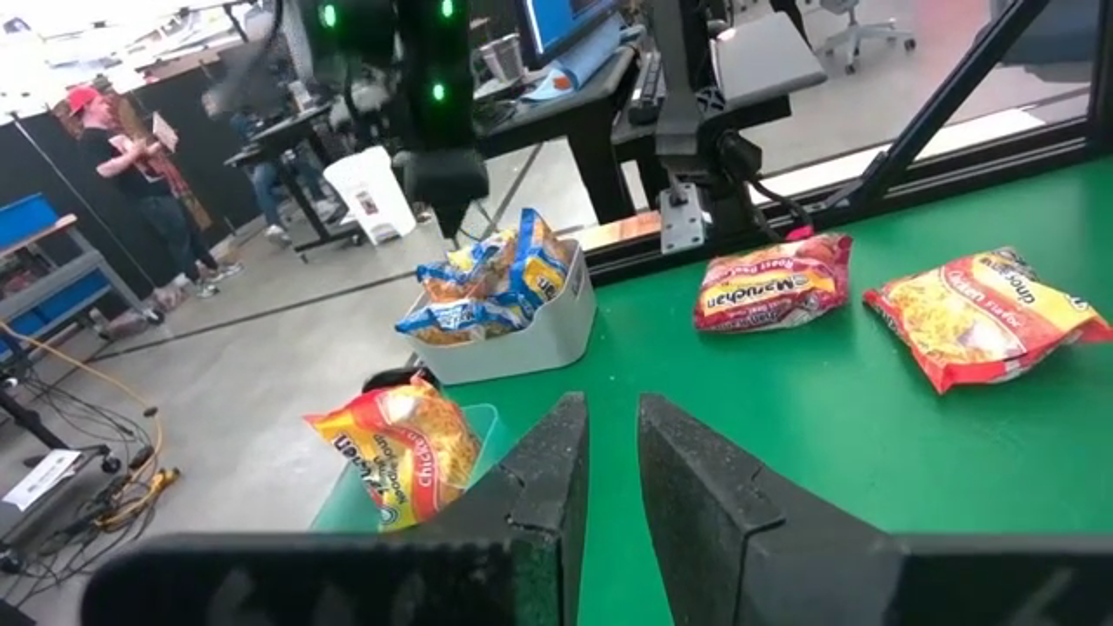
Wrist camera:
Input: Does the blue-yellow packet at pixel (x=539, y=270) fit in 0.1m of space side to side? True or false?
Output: True.
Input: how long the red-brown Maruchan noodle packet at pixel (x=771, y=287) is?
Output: 0.134m.
